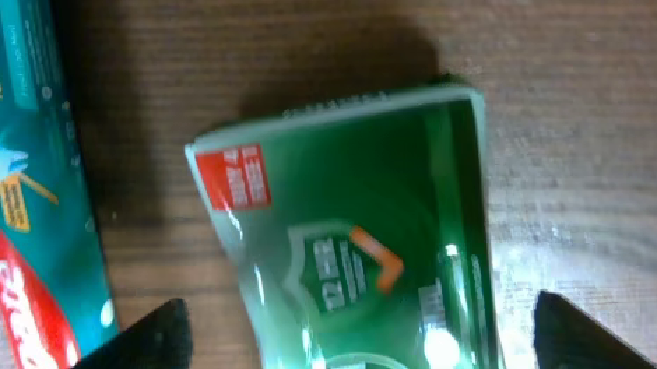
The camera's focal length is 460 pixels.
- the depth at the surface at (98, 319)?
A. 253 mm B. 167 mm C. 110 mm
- C. 110 mm
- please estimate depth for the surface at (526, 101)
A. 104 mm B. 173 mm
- A. 104 mm
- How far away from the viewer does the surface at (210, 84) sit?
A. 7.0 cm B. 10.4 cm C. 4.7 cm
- B. 10.4 cm
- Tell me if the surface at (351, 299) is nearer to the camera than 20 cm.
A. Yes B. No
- A. Yes
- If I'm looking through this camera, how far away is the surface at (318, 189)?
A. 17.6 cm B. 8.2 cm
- B. 8.2 cm
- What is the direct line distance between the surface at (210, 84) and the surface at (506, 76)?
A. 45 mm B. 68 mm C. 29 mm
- B. 68 mm
